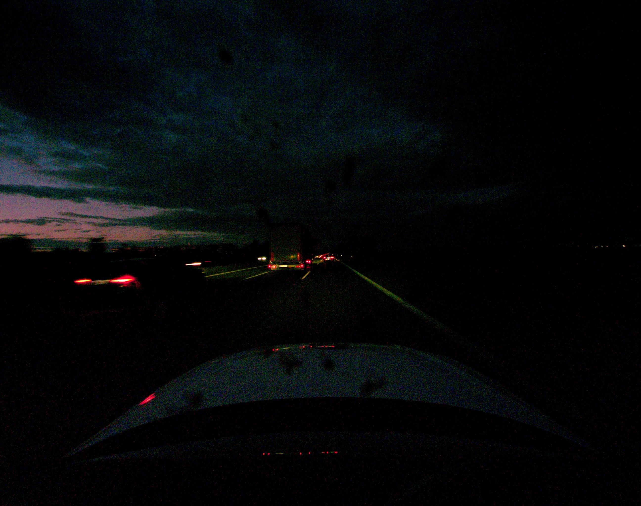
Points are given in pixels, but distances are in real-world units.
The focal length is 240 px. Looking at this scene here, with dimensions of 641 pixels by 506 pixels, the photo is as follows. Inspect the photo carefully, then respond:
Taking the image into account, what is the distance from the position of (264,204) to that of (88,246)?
30.9m

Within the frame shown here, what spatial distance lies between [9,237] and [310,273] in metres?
34.1

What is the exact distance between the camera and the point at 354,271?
764 inches

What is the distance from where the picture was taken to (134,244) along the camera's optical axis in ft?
139

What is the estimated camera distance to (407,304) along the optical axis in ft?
23.1

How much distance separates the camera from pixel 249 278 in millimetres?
15622

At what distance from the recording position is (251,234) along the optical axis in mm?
17468

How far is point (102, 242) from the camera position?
105 ft

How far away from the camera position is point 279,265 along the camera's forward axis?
58.2ft

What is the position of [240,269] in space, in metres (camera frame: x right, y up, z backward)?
(-8.94, -1.84, -25.42)

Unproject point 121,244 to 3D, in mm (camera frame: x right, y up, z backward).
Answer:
(-33943, 1113, -40051)

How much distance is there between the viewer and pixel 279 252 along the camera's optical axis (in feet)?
57.8

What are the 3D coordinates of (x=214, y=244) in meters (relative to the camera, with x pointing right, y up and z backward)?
(-32.67, 2.01, -70.98)

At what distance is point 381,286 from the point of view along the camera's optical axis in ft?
34.6

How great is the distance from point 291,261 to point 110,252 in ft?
122

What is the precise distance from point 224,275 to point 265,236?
14.0ft

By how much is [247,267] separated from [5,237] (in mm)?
25492
